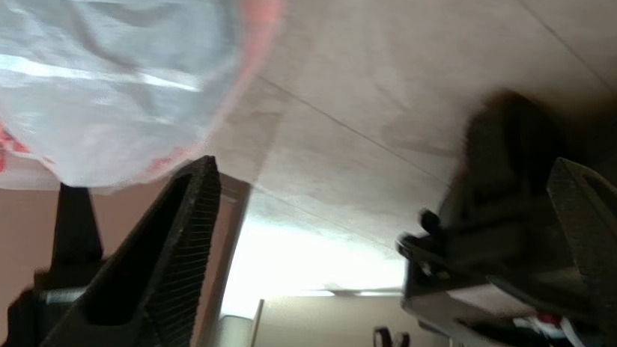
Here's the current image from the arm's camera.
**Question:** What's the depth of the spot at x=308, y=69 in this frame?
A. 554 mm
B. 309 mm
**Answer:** A. 554 mm

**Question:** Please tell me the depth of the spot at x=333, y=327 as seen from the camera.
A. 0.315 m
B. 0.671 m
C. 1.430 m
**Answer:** C. 1.430 m

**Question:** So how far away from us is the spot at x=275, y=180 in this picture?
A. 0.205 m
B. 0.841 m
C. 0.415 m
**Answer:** B. 0.841 m

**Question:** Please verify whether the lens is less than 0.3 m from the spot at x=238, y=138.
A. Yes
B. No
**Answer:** B. No

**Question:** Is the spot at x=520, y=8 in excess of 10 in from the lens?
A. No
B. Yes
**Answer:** B. Yes

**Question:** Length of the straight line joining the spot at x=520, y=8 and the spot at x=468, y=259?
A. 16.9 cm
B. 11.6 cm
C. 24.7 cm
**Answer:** C. 24.7 cm

